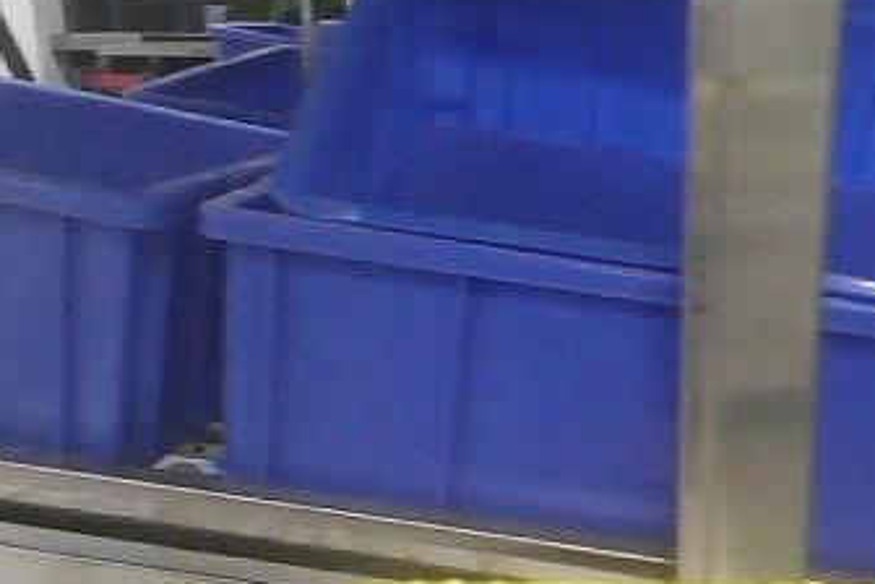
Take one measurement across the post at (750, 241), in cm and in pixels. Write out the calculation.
Real size ≈ 6.1 cm
Endpoints: (685, 240), (823, 243)
Size in pixels = √((823 − 685)² + (243 − 240)²) = 138 px
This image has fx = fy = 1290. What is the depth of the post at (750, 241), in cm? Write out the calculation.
Distance from the camera = focal length × real size ÷ size in pixels = 1290 × 6.1 ÷ 138 = 57.0 cm
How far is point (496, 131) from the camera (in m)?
1.019
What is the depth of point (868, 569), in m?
0.703
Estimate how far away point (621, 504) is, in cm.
70.4
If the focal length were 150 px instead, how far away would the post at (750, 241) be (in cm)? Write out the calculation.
Distance from the camera = focal length × real size ÷ size in pixels = 150 × 6.1 ÷ 138 = 6.6 cm
